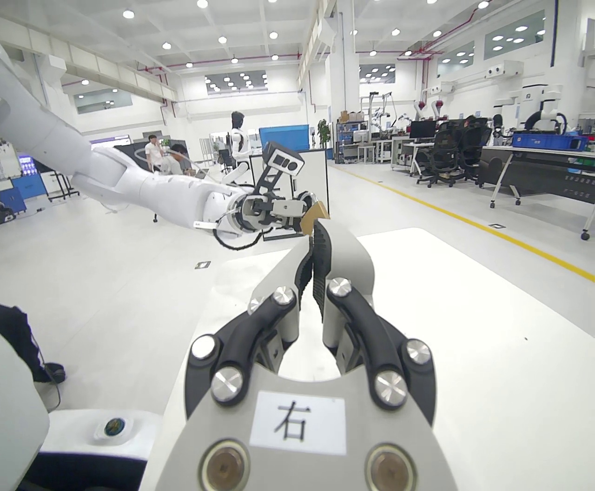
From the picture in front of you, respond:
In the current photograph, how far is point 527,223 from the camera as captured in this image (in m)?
2.085

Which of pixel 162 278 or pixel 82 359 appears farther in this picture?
pixel 162 278

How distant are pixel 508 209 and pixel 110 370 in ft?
12.301

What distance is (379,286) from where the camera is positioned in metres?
0.442

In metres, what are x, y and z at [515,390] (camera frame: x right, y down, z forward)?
(0.244, 0.182, 0.230)

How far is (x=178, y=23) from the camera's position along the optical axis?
4.118 meters

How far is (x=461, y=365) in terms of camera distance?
0.890ft

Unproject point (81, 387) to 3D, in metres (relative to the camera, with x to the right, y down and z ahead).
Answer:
(-1.083, 0.758, 0.940)

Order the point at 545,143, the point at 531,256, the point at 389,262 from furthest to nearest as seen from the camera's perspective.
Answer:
the point at 545,143 → the point at 531,256 → the point at 389,262

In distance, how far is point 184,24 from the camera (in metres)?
4.185

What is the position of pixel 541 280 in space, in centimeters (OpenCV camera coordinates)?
(156.4, 31.7, 135.6)

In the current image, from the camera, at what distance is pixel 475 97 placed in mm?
5353

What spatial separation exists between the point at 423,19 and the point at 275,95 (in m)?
3.911

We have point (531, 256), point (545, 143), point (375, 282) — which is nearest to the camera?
point (375, 282)

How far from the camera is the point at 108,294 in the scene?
1.653m

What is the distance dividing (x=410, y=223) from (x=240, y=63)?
6324 millimetres

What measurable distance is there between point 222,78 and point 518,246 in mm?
7206

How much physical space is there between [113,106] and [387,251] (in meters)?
7.928

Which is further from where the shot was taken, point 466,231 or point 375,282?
point 466,231

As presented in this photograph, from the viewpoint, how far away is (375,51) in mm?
5829

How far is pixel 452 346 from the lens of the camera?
0.979ft

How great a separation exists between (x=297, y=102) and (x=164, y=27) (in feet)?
11.420

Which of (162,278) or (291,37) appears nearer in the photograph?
(162,278)
